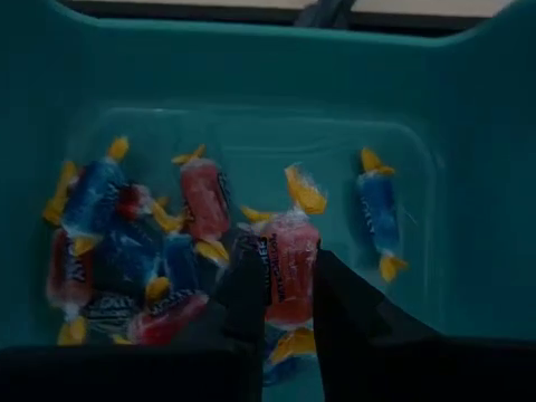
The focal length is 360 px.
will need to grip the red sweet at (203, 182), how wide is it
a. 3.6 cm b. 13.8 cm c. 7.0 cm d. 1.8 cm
d. 1.8 cm
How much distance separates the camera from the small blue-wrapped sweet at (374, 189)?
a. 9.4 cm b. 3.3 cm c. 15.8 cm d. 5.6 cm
c. 15.8 cm
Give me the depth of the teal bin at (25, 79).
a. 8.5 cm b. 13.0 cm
b. 13.0 cm
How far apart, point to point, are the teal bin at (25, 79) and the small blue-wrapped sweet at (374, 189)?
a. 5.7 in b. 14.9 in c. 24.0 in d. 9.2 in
a. 5.7 in
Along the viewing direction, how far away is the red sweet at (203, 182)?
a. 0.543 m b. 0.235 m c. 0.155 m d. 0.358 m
c. 0.155 m
